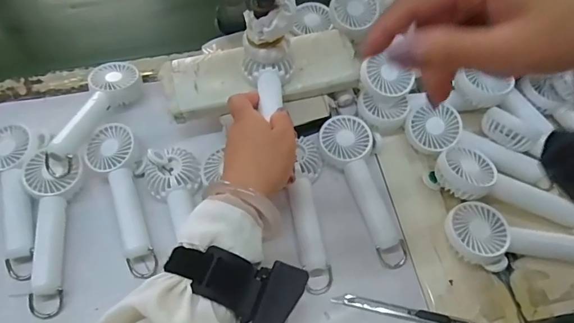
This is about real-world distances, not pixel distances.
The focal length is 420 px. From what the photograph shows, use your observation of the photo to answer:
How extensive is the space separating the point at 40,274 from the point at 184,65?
0.254 m

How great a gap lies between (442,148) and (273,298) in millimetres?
244

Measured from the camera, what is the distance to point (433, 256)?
41.2 centimetres

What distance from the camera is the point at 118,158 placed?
437 mm

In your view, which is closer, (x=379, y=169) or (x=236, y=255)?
(x=236, y=255)

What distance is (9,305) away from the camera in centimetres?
39.0

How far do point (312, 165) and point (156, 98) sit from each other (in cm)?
21.5

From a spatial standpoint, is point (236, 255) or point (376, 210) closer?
point (236, 255)

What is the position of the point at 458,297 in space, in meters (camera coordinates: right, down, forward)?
(0.162, 0.128, 0.394)

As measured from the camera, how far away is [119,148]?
0.439 meters

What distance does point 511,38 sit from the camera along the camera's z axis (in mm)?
191

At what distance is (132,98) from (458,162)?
1.219 feet

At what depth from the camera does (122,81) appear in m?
0.490

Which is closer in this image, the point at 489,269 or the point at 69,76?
the point at 489,269

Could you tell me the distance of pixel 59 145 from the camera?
0.415 meters

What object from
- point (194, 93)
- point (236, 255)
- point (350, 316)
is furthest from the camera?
point (194, 93)

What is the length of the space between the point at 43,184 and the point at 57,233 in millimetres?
52

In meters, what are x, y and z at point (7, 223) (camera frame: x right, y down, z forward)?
(-0.278, 0.062, 0.416)

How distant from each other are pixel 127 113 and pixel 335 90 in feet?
0.806

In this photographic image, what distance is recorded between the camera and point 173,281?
28.9 cm

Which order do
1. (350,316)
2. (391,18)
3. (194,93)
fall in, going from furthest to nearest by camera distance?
1. (194,93)
2. (350,316)
3. (391,18)

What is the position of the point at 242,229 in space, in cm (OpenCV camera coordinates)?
(-3.3, 5.0, 31.1)

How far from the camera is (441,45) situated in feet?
0.674
